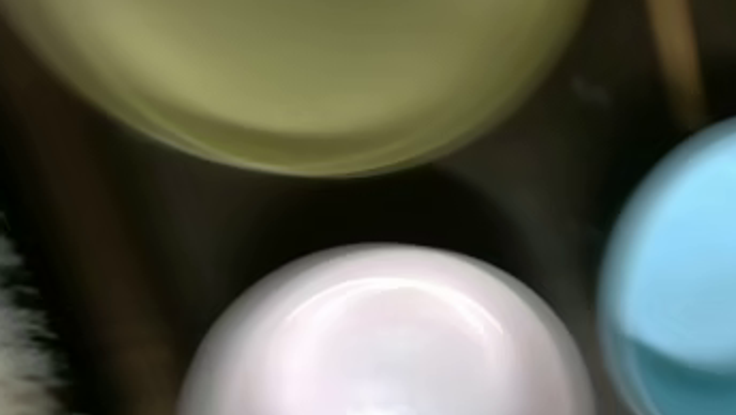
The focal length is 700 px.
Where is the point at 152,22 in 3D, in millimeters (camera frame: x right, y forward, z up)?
(-72, 261, 63)

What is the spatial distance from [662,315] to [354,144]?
134 millimetres

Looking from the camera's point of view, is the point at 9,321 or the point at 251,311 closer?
the point at 251,311

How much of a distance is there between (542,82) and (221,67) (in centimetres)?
11.5

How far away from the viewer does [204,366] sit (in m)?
0.266

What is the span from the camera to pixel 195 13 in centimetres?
26.1

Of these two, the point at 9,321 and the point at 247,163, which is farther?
the point at 9,321

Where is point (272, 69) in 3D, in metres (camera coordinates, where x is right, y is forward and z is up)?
(-0.032, 0.260, 0.048)

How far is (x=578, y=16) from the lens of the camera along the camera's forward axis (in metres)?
0.256

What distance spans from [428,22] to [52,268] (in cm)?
16.0

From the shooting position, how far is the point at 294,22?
0.260 meters

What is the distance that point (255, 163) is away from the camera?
24.7cm

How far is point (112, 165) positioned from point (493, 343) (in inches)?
5.85

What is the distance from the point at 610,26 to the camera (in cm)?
25.5

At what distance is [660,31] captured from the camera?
0.253m

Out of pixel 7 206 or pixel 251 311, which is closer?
pixel 251 311

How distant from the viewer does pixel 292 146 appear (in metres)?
0.254

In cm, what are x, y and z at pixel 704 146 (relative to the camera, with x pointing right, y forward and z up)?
(10.9, 21.4, 2.1)

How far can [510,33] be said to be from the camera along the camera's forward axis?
0.836 feet

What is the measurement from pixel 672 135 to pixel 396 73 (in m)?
0.107

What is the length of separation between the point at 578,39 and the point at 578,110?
0.085ft
